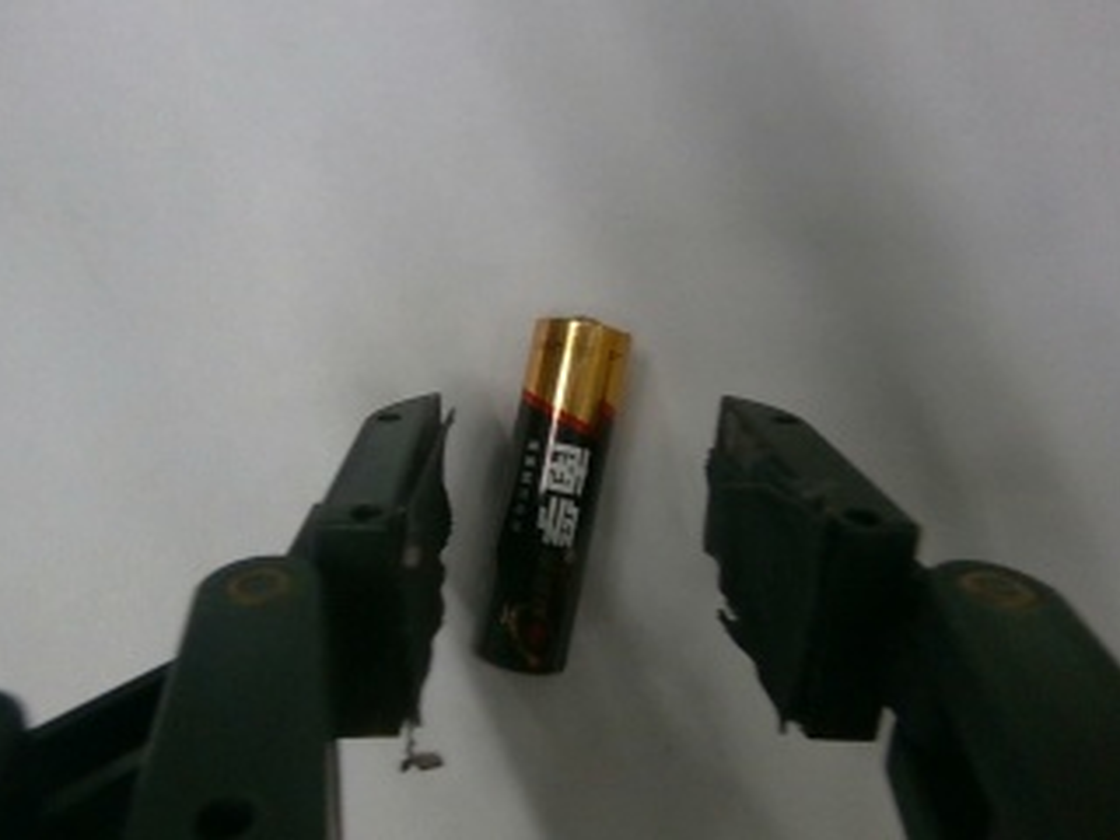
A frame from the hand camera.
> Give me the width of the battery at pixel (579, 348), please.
~1.2 cm
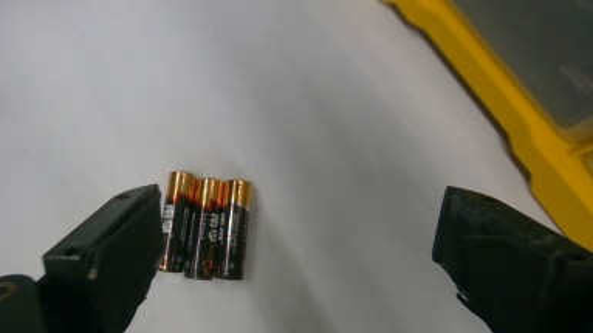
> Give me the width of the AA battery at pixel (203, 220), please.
~1.3 cm
